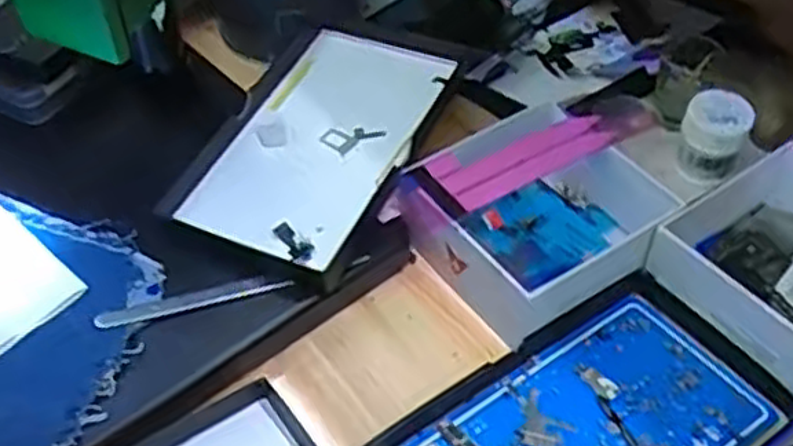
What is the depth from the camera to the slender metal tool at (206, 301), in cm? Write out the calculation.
Edges: (95, 326), (286, 279)
Real size across the view: about 9.3 cm
Size in pixels = sqrt((286 - 95)^2 + (326 - 279)^2) = 197 px
Focal length: about 890 px
Depth = focal length * real size / size in pixels = 890 * 9.3 / 197 = 42.0 cm
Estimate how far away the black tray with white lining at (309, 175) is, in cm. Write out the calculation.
Edges: (376, 28), (248, 252)
Real size across the view: about 13.8 cm
Size in pixels = sqrt((376 - 248)^2 + (252 - 28)^2) = 258 px
Depth = focal length * real size / size in pixels = 890 * 13.8 / 258 = 47.6 cm
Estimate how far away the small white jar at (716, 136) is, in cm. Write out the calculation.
Edges: (713, 88), (713, 183)
Real size across the view: about 5.2 cm
Size in pixels = 183 - 88 = 95 px
Depth = focal length * real size / size in pixels = 890 * 5.2 / 95 = 48.7 cm
